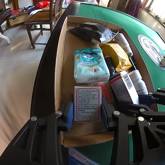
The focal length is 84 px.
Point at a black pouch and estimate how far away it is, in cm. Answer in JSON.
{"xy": [91, 31], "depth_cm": 16.2}
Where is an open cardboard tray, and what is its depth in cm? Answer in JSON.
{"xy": [58, 70], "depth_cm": 12.9}
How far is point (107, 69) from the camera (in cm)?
12.8
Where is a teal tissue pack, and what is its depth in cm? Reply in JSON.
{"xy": [90, 65], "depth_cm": 13.2}
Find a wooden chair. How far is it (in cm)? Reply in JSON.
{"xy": [43, 19], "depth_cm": 71.0}
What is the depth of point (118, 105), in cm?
12.5
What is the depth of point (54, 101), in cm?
9.5
